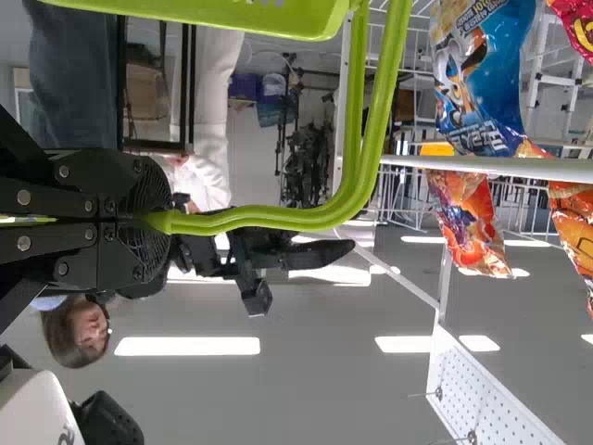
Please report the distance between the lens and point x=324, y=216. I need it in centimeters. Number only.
15.2
